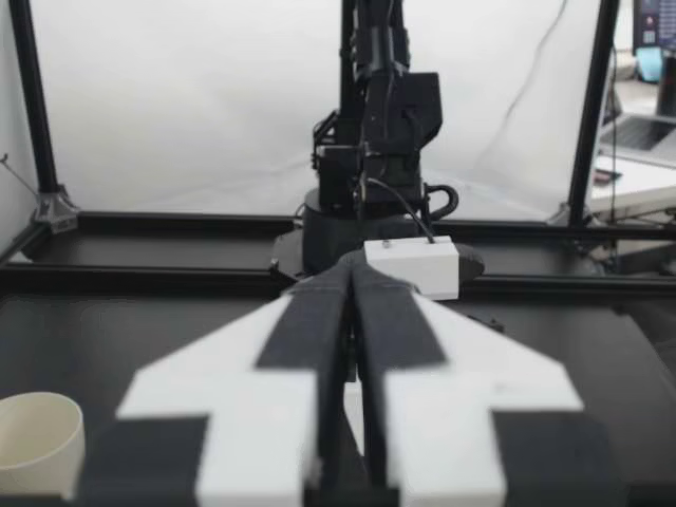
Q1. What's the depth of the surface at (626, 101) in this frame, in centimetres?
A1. The surface at (626, 101) sits about 146.9 centimetres away.

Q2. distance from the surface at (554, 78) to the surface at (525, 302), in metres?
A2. They're about 0.322 metres apart.

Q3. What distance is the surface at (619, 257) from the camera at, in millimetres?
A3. I'd say 886 millimetres.

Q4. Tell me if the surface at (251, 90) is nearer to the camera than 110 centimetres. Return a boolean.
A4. True

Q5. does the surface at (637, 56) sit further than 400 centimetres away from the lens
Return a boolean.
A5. False

